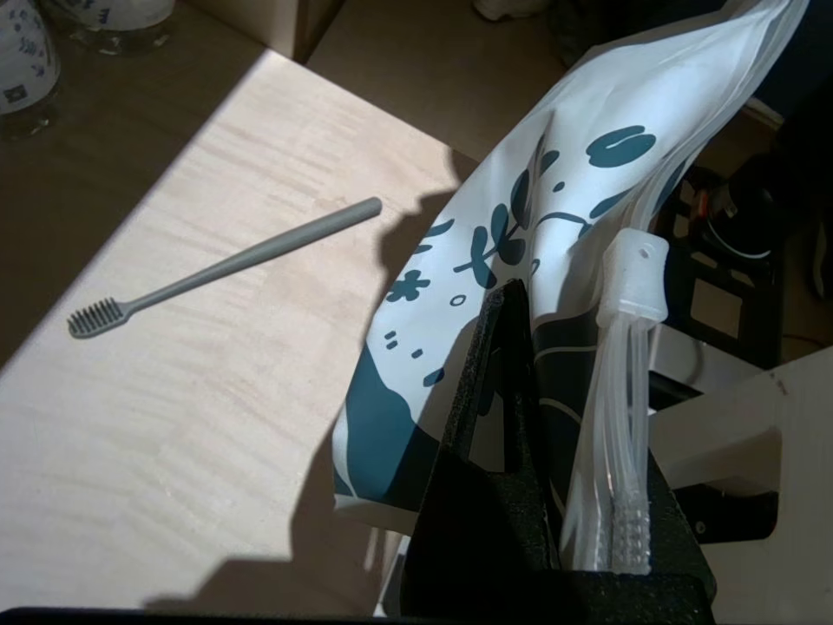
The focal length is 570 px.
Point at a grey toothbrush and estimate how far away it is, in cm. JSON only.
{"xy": [225, 266], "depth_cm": 30.9}
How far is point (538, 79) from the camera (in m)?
1.550
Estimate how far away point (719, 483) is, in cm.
48.7
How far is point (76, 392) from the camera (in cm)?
26.6
